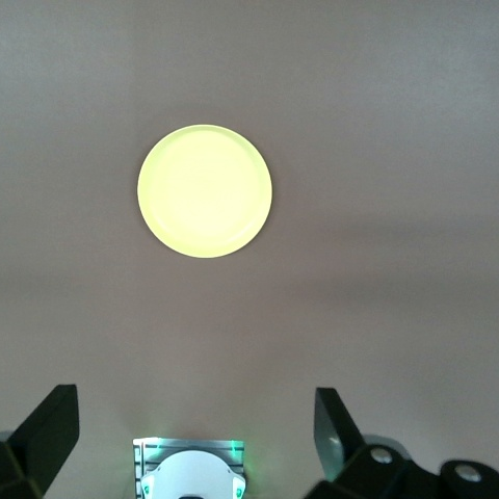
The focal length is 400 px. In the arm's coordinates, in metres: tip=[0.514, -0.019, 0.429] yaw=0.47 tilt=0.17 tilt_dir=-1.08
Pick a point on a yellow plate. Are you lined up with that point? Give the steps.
Yellow plate: at (205, 192)
Going straight down, the gripper lands at: (215, 208)
Error right in the image ≈ -0.014 m
Error up in the image ≈ 0.022 m
Image right, in the arm's axes = (cos(yaw), sin(yaw)) = (cos(0.47), sin(0.47)) = (0.892, 0.453)
Image up, in the arm's axes = (-sin(yaw), cos(yaw)) = (-0.453, 0.892)
Move = error right × image right + error up × image up = -0.014 × (0.892, 0.453) + 0.022 × (-0.453, 0.892) = (-0.022, 0.013) m
Goal = tip + move = (0.514, -0.019) + (-0.022, 0.013) = (0.492, -0.006) m
Distance to move = √((-0.022)² + 0.013²) = 0.026 m
Lined up (within 0.02 m)? 0.026 ≥ 0.02, so no
